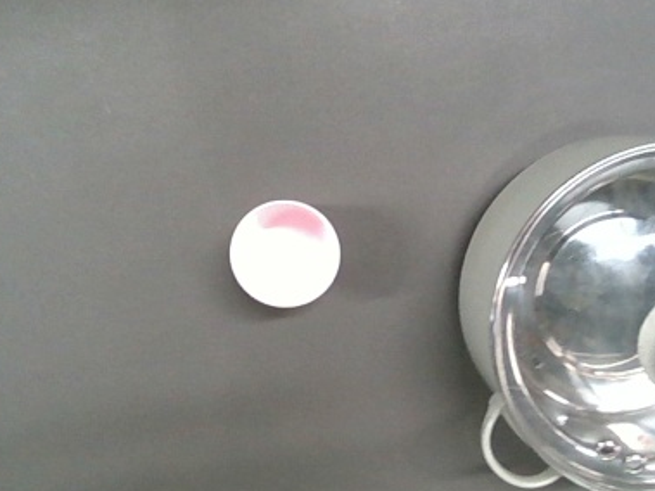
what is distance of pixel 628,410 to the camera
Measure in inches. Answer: Around 19 inches.
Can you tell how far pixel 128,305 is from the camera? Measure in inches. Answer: Looks like 22 inches.
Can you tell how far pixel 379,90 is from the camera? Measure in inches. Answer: Roughly 21 inches.
